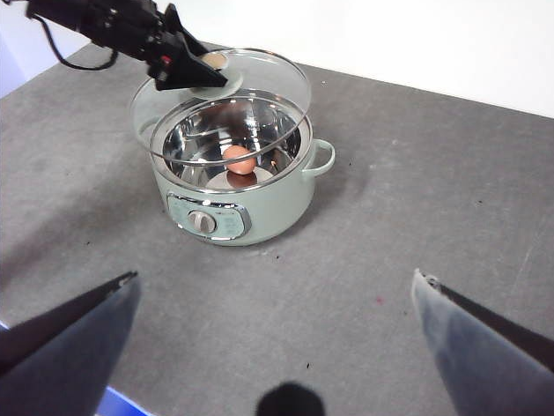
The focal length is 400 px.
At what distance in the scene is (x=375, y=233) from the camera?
61.4 cm

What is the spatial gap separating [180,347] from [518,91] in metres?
0.765

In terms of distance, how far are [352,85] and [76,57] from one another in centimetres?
68.5

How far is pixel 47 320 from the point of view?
92mm

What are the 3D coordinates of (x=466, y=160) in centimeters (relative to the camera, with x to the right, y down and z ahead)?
(33.8, -8.4, 70.3)

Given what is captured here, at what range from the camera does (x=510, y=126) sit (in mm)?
759

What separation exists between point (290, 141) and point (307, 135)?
0.053m

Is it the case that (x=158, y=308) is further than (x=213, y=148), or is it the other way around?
(x=213, y=148)

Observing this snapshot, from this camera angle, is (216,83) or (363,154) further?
(363,154)

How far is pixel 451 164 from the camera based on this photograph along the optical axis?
70.1 cm

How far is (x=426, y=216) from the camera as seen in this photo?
62.9cm

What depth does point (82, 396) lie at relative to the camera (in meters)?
0.098

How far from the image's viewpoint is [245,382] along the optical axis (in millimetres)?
482

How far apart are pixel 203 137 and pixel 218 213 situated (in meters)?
0.176

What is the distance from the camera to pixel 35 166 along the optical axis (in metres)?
0.747

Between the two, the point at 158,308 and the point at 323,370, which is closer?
the point at 323,370

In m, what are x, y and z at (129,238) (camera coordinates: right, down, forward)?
(-0.231, 0.048, 0.631)
